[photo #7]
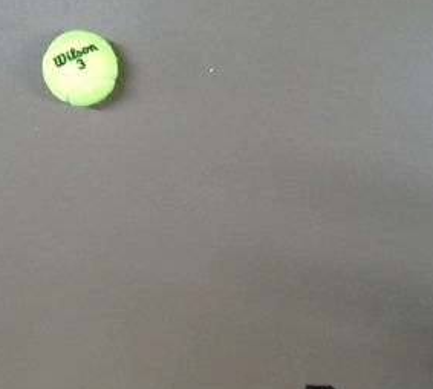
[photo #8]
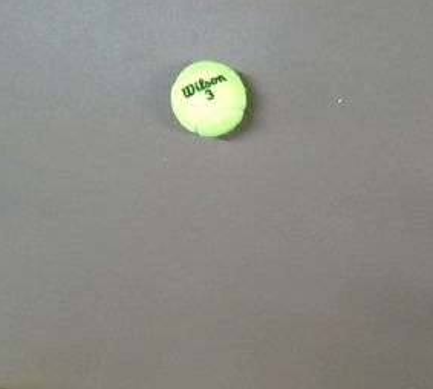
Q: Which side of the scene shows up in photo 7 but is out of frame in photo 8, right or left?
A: right
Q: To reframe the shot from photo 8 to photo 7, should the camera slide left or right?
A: right
